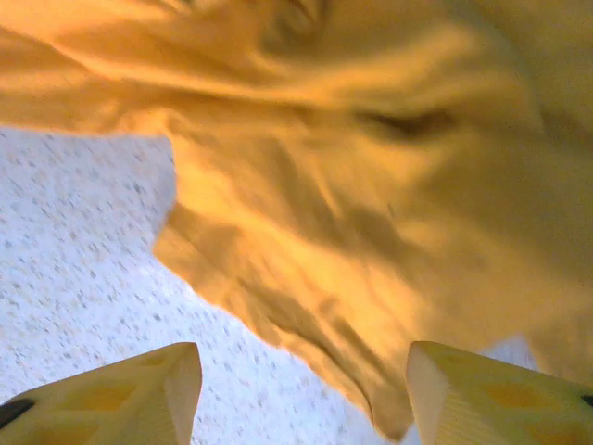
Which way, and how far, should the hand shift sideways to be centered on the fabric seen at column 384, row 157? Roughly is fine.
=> Right: 32 millimetres.
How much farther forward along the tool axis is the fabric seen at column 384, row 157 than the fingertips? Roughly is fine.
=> Approximately 73 millimetres.
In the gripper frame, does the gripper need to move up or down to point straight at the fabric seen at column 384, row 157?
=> Up.
